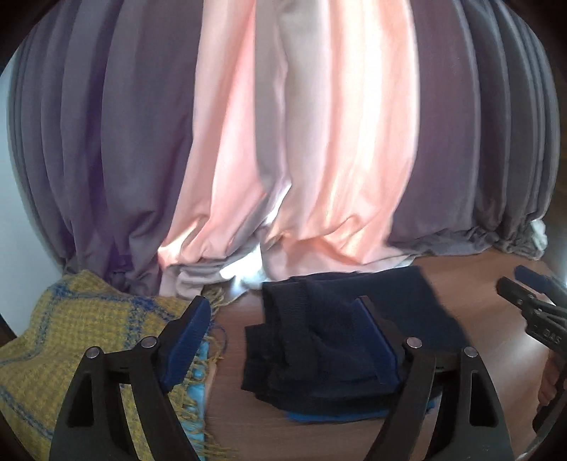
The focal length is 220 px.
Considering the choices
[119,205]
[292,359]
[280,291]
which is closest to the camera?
[292,359]

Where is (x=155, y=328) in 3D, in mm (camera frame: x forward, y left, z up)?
(315, 221, -152)

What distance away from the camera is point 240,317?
41.7 centimetres

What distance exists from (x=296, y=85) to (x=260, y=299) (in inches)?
15.72

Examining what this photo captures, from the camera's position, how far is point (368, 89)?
27.5cm

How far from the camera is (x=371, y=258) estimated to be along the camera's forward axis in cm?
48.8

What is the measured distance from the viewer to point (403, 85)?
0.760ft

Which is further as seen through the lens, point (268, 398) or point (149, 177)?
point (149, 177)

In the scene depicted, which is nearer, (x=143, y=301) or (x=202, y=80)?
(x=202, y=80)

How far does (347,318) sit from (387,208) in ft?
0.89

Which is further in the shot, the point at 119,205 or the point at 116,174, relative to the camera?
the point at 119,205

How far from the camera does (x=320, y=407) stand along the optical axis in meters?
0.20

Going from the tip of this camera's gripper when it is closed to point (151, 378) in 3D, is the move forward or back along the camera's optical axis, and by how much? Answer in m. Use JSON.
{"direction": "back", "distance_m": 0.078}

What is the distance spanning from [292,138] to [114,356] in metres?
0.27

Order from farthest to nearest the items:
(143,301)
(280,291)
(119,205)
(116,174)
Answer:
(143,301) → (119,205) → (116,174) → (280,291)

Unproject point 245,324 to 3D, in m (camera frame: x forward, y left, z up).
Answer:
(0.402, 0.071, -0.161)

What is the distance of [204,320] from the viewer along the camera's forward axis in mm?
99

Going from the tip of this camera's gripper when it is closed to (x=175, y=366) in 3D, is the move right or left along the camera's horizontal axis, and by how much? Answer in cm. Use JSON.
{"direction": "left", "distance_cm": 4.0}

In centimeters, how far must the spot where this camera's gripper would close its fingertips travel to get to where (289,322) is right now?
4.7

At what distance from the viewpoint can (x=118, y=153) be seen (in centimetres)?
26.9

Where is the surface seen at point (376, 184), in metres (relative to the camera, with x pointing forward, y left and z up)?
(0.337, -0.160, 0.096)

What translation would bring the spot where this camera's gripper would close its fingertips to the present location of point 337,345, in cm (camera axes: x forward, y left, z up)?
(3.9, -4.9, -5.5)

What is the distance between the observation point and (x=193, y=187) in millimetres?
320

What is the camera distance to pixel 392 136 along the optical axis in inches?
11.19

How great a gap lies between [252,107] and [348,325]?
304 millimetres

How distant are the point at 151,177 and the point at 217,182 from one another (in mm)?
124

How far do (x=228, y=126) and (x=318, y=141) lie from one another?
0.14 metres
